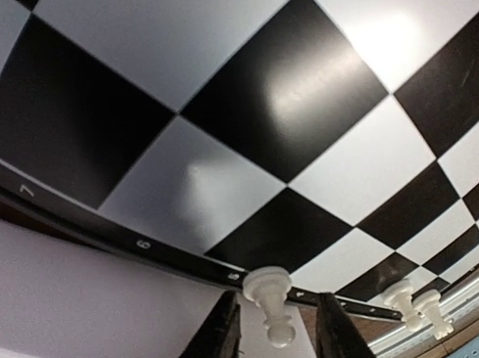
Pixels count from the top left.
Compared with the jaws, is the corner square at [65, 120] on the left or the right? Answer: left
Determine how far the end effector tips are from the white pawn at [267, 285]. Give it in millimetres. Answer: 9
